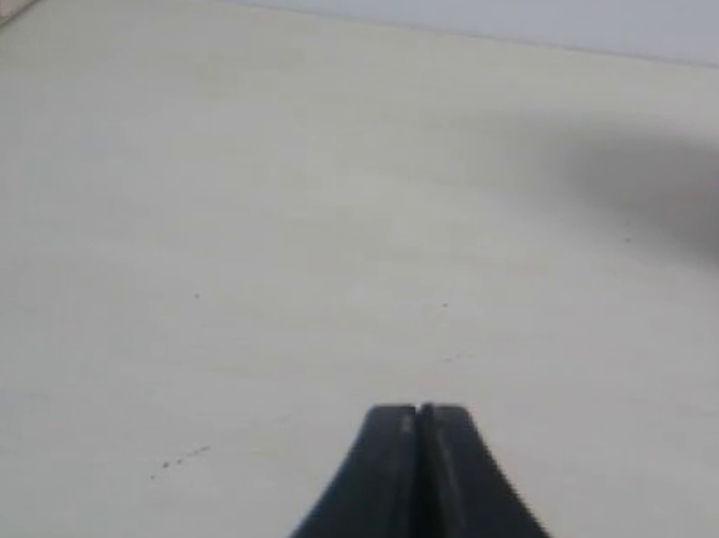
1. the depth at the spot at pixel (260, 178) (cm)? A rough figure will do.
48 centimetres
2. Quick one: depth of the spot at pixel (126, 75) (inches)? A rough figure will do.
22 inches
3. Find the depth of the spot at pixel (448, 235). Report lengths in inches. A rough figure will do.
18 inches
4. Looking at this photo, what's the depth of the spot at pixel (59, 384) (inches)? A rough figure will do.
14 inches
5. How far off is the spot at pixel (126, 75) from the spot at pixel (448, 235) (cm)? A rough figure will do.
25 centimetres
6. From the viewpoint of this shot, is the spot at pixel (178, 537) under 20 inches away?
yes
